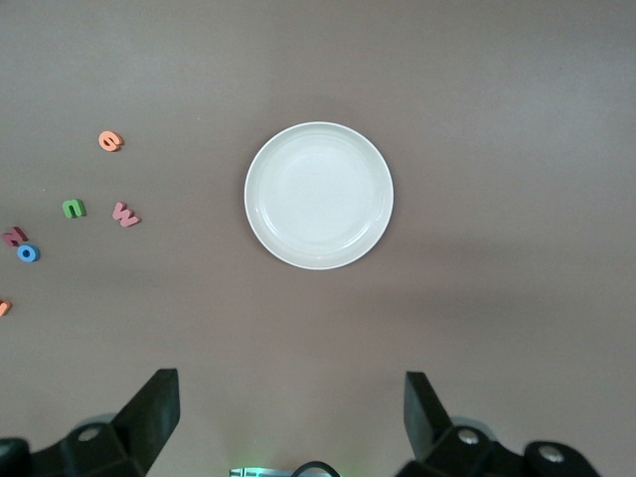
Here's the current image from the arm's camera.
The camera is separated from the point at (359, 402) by 24.3 inches.
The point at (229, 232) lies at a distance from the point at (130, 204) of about 5.6 inches.
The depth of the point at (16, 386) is 23.9 inches.
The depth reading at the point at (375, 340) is 23.2 inches.
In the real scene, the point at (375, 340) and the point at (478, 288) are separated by 6.8 inches, point to point.
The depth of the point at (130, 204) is 21.1 inches.
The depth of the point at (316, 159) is 20.5 inches.
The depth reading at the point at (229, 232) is 21.6 inches.
